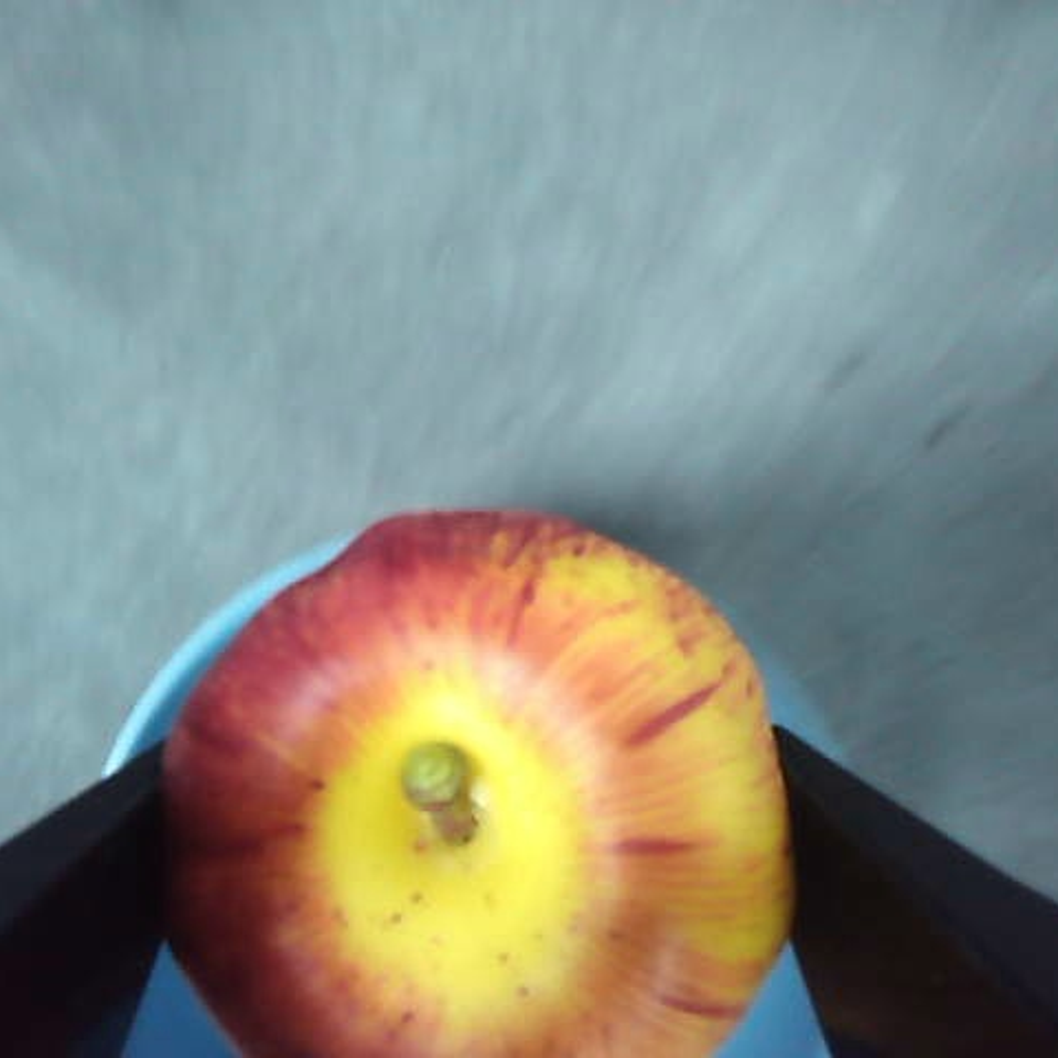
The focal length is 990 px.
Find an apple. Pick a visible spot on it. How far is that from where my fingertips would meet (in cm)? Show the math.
Where the fingertips would meet: pixel (479, 764), depth ≈ 12.3 cm
Apple: pixel (477, 805), depth ≈ 9.4 cm
Ahead = object depth - fingertip depth = 9.4 - 12.3 = -2.9 cm
Right of the fingertips ≈ 0.0 cm
Down from the fingertips ≈ -0.3 cm
Total distance = sqrt(ahead^2 + right^2 + down^2) = sqrt((-2.9)^2 + 0.0^2 + (-0.3)^2) = 2.9 cm
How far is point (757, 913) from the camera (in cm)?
9.3
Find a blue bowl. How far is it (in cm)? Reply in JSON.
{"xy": [173, 1026], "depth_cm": 16.1}
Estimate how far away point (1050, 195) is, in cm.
22.6
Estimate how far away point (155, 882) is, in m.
0.108
